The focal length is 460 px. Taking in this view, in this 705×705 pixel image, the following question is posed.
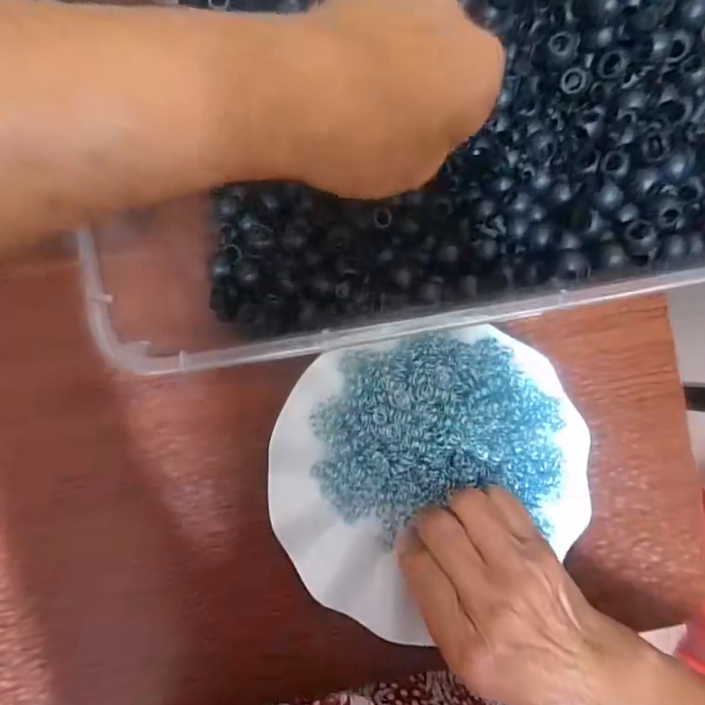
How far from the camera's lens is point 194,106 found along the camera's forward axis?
98mm

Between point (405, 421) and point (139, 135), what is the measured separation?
0.654 ft

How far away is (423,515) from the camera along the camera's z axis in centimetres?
23.8

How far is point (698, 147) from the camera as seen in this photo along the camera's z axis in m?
0.227

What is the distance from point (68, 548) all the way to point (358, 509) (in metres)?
0.179

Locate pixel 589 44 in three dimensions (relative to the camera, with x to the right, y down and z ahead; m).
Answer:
(0.118, -0.154, 0.227)

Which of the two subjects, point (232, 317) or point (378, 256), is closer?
point (232, 317)

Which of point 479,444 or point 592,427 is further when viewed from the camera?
point 592,427

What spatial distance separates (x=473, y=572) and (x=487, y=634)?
0.080 ft

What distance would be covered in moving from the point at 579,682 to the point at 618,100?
0.280 metres

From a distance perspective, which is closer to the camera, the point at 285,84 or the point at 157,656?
the point at 285,84

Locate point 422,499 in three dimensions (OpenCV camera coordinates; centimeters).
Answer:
(4.2, 8.9, 27.5)

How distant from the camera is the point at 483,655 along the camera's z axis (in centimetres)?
19.6

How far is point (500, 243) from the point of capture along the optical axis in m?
0.242

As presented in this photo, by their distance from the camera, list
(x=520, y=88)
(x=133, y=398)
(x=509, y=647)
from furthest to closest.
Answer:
(x=133, y=398) → (x=520, y=88) → (x=509, y=647)

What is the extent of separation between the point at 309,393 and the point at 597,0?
0.243m

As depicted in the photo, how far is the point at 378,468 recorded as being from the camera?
268mm

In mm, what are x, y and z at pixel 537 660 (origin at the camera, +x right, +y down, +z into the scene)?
(83, 138, 204)

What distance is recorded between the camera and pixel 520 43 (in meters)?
0.236

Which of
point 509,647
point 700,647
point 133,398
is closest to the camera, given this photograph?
point 509,647

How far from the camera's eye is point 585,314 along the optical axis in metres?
0.301

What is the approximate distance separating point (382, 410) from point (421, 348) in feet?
0.136

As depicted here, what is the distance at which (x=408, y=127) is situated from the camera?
0.139m
